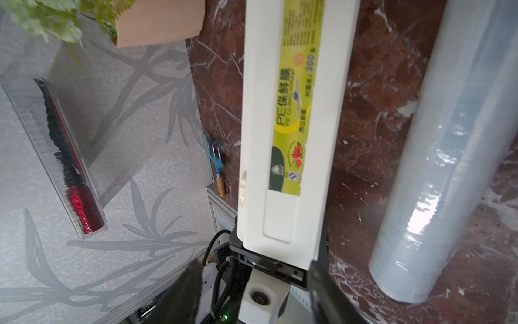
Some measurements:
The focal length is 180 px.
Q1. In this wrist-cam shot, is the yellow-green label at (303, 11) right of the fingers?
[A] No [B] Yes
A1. B

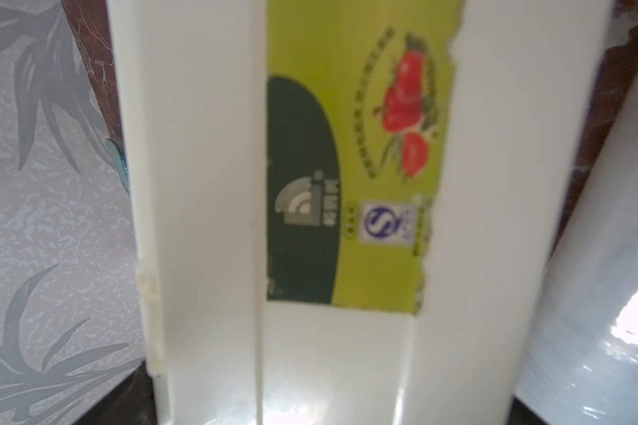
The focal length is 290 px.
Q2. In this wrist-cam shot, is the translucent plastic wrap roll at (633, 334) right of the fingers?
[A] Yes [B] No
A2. A

